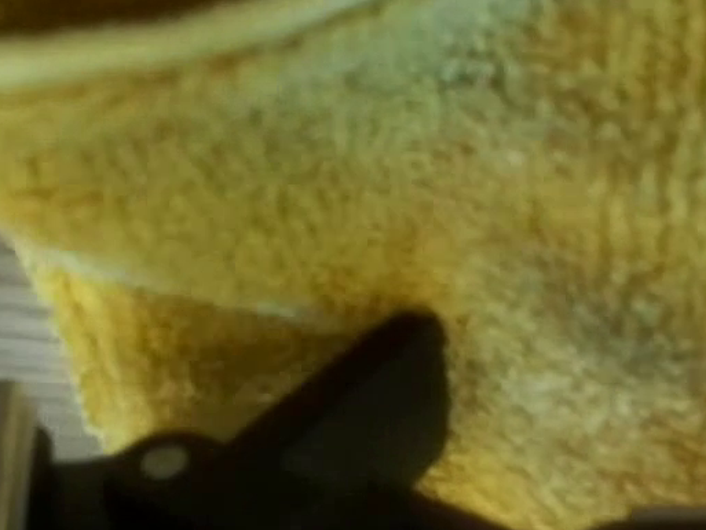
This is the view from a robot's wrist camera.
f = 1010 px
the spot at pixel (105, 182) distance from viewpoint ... 12.3 centimetres
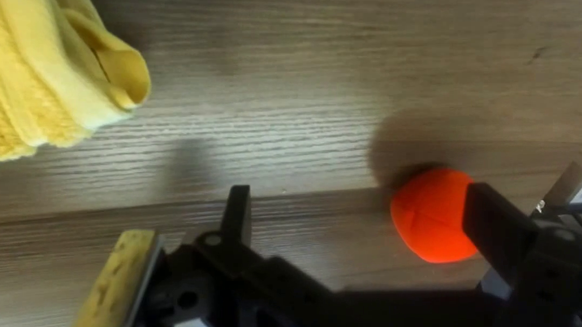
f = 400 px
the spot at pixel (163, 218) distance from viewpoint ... 21.7 centimetres
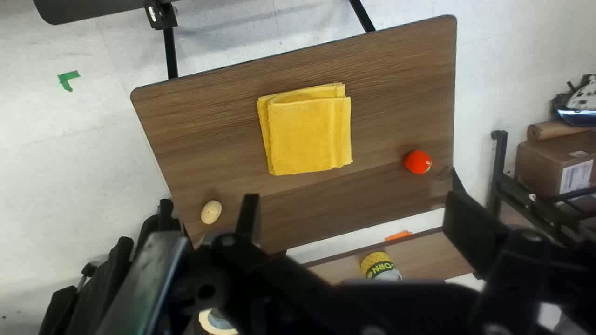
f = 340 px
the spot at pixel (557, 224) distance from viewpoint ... 127.5 centimetres
